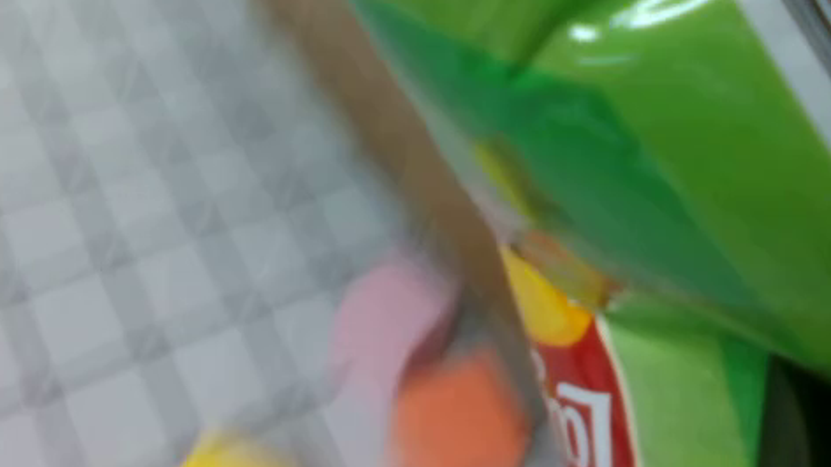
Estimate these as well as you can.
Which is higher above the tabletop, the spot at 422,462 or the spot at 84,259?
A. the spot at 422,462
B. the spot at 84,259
A
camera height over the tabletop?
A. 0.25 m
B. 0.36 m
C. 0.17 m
B
